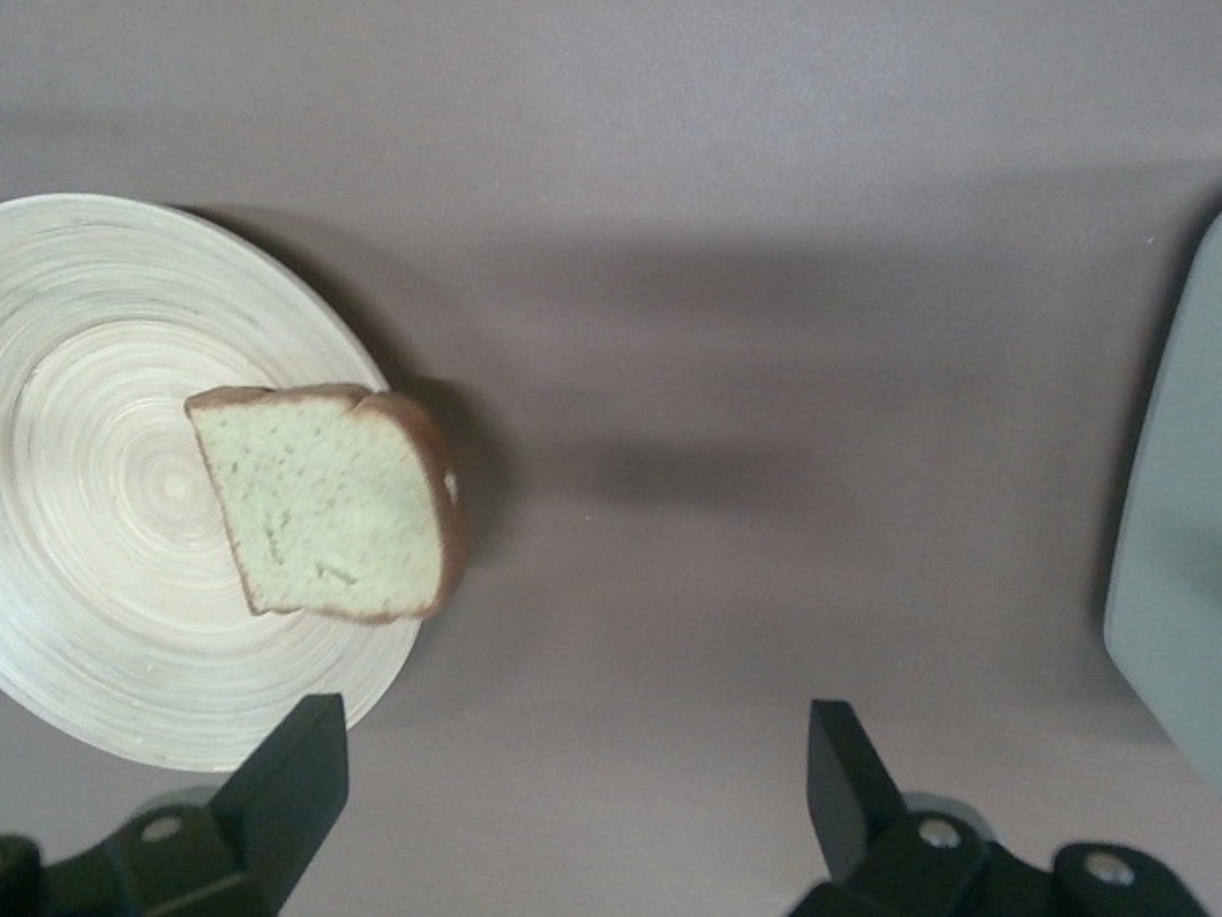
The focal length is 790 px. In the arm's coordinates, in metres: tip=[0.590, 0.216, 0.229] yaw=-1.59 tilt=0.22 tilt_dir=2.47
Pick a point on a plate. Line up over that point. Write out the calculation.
Plate: at (125, 308)
Where the gripper would land: (675, 416)
Error right in the image ≈ -0.273 m
Error up in the image ≈ 0.055 m
Image right, in the arm's axes = (cos(yaw), sin(yaw)) = (cos(-1.59), sin(-1.59)) = (-0.019, -1.000)
Image up, in the arm's axes = (-sin(yaw), cos(yaw)) = (1.000, -0.019)
Move = error right * image right + error up * image up = -0.273 * (-0.019, -1.000) + 0.055 * (1.000, -0.019) = (0.060, 0.272) m
Goal = tip + move = (0.590, 0.216) + (0.060, 0.272) = (0.650, 0.488) m
Distance to move = sqrt(0.060^2 + 0.272^2) = 0.279 m
Lined up already (within 0.02 m)? 0.279 >= 0.02, so no
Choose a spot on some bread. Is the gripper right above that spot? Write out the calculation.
Bread: at (332, 474)
Where the gripper would land: (675, 416)
Error right in the image ≈ -0.148 m
Error up in the image ≈ -0.013 m
Image right, in the arm's axes = (cos(yaw), sin(yaw)) = (cos(-1.59), sin(-1.59)) = (-0.019, -1.000)
Image up, in the arm's axes = (-sin(yaw), cos(yaw)) = (1.000, -0.019)
Move = error right * image right + error up * image up = -0.148 * (-0.019, -1.000) + (-0.013) * (1.000, -0.019) = (-0.010, 0.148) m
Goal = tip + move = (0.590, 0.216) + (-0.010, 0.148) = (0.580, 0.364) m
Distance to move = sqrt((-0.010)^2 + 0.148^2) = 0.148 m
Lined up (within 0.02 m)? 0.148 >= 0.02, so no
